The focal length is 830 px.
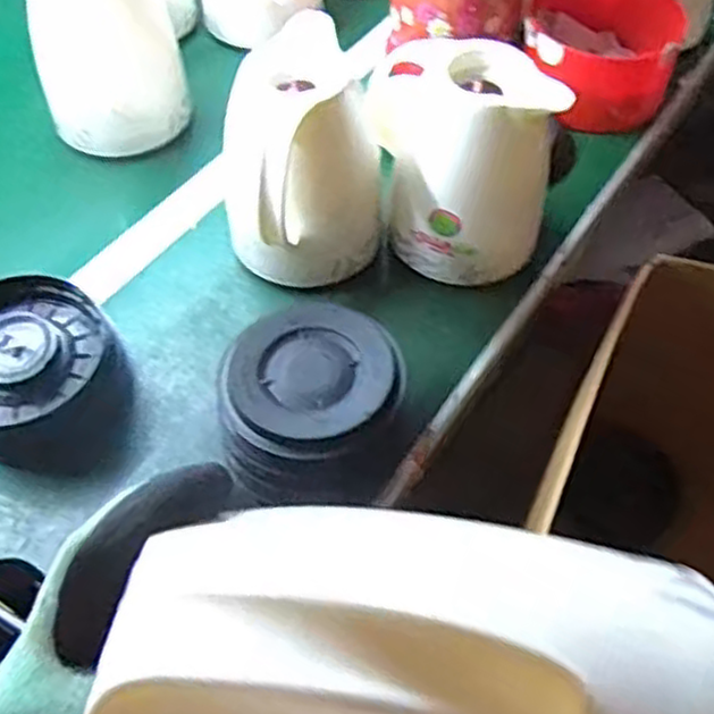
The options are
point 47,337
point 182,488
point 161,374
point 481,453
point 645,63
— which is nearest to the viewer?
point 182,488

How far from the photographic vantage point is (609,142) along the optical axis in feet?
2.905

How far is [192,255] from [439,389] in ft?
0.855

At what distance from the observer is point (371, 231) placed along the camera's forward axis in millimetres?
744

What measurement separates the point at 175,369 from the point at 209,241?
0.469 ft

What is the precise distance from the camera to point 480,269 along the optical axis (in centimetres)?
74.8

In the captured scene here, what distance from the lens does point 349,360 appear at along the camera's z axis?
0.621 m

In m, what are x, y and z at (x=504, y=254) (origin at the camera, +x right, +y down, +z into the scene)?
(0.134, -0.093, 0.749)

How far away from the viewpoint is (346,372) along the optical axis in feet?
2.017

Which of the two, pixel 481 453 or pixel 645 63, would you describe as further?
pixel 481 453

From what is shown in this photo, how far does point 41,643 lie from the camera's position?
0.271 meters

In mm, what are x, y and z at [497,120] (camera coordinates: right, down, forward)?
(112, -187, 647)

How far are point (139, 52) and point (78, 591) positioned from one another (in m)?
0.624

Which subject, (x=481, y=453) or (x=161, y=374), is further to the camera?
(x=481, y=453)

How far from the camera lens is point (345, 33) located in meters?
1.032

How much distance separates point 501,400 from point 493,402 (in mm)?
13

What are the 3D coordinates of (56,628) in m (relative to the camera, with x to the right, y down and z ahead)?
(-0.094, 0.085, 0.272)

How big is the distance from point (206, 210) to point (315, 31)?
211mm

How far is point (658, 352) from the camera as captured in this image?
2.892ft

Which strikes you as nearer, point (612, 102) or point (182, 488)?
point (182, 488)

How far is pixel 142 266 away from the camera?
0.768m

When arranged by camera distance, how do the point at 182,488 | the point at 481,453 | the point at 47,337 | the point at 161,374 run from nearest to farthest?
the point at 182,488, the point at 47,337, the point at 161,374, the point at 481,453

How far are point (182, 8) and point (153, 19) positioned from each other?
0.516ft
